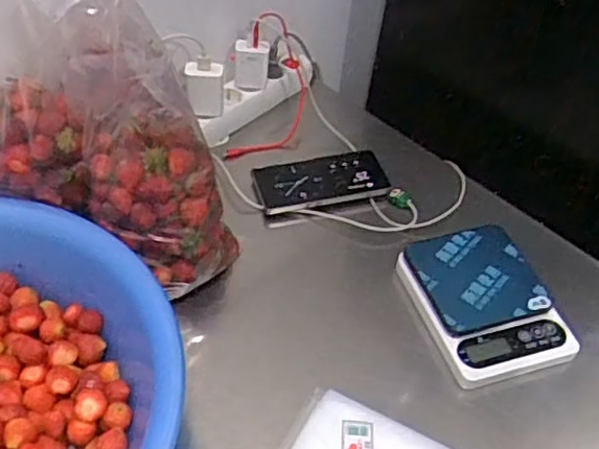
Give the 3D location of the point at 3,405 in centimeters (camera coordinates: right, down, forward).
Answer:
(-25.6, 15.7, 56.3)

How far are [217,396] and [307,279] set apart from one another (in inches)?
7.50

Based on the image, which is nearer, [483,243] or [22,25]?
[22,25]

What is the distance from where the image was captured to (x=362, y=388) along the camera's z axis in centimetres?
68.6

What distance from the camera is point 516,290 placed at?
728 mm

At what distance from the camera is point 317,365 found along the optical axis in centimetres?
69.8

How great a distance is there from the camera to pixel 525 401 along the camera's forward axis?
2.205 feet

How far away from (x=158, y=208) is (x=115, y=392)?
0.177 m

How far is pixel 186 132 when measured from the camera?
0.663m

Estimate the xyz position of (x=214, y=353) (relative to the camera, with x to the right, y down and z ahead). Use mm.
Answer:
(-89, 136, 692)

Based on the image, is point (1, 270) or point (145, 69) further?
point (1, 270)

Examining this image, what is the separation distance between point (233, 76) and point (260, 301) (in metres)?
0.334

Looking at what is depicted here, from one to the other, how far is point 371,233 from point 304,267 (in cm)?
9.5

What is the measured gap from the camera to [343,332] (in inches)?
29.02

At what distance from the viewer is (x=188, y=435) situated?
61.4 cm

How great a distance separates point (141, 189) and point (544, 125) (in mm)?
516

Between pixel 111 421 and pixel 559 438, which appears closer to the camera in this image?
pixel 111 421

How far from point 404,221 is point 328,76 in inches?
17.69

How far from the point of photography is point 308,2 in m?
0.950

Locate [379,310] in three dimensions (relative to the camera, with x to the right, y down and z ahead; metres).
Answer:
(0.091, 0.098, 0.757)

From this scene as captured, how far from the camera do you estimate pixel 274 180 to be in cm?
84.2

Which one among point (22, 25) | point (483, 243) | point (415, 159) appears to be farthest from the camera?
point (415, 159)

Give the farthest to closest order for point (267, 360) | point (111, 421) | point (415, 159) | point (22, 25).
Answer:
point (415, 159) > point (267, 360) > point (22, 25) > point (111, 421)
